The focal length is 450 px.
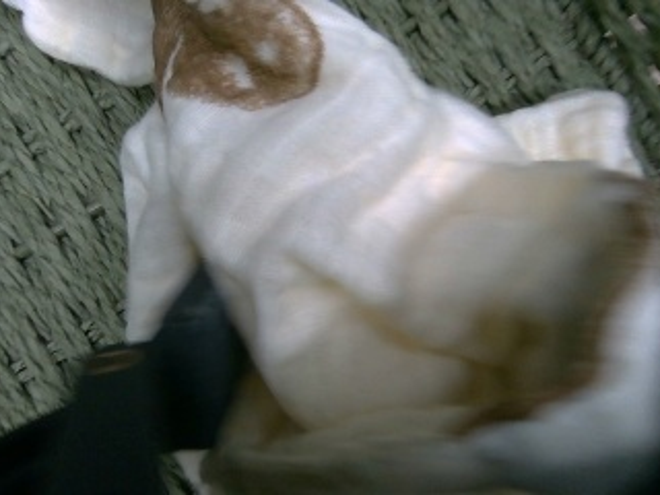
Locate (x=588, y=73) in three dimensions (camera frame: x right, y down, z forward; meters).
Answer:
(0.071, -0.048, 0.121)

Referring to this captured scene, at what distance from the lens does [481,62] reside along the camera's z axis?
121 millimetres

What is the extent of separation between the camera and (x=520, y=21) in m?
0.121

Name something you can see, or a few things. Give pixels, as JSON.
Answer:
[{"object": "cloth", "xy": [394, 269]}]

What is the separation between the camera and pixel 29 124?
0.394 ft

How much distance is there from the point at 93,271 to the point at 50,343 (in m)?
0.022

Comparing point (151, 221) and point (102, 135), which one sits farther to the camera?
point (102, 135)

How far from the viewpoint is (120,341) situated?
0.118 meters

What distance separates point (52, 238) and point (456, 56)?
119mm

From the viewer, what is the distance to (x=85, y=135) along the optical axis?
0.395 feet

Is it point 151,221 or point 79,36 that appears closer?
point 151,221

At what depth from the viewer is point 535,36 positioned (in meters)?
0.121

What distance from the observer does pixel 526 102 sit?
0.397 ft

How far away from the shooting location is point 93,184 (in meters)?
0.120

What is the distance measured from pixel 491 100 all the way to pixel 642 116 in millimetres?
42

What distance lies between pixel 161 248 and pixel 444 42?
92mm

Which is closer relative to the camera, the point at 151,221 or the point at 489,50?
the point at 151,221

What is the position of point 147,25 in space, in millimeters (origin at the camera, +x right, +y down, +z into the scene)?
(-49, -59, 120)
